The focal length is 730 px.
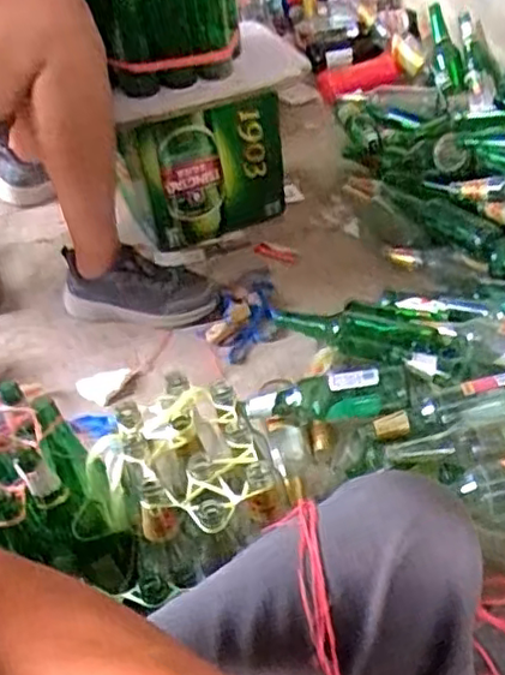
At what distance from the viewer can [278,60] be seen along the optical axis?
1404 millimetres

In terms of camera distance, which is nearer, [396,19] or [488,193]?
[488,193]

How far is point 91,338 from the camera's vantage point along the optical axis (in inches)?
53.70

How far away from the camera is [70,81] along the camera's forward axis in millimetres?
1104

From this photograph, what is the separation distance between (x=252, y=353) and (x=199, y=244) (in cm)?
32.6

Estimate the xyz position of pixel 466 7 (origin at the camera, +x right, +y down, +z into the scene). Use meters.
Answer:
(0.462, -0.676, 1.681)

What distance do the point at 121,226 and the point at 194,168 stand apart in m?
0.20

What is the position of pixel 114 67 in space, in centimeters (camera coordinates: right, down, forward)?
(-20.9, -40.7, 130.1)

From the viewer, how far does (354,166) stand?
1.65m

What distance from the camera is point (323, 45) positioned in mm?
2056

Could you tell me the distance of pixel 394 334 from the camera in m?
1.14

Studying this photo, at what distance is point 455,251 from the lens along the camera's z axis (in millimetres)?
1341

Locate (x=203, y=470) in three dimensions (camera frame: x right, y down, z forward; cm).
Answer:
(-5.1, 14.3, 77.1)

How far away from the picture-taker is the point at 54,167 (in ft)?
3.94

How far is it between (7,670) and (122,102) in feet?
3.61

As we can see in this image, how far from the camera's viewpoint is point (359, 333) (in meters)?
1.16

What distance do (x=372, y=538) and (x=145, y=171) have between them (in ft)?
3.72

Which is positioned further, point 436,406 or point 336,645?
point 436,406

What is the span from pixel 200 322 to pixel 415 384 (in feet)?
1.41

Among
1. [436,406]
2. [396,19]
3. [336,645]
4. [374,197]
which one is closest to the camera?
[336,645]

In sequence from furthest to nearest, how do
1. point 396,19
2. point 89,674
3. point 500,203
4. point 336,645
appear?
point 396,19 → point 500,203 → point 336,645 → point 89,674

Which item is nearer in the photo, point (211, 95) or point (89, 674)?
point (89, 674)

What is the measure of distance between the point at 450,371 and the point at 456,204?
40.5cm
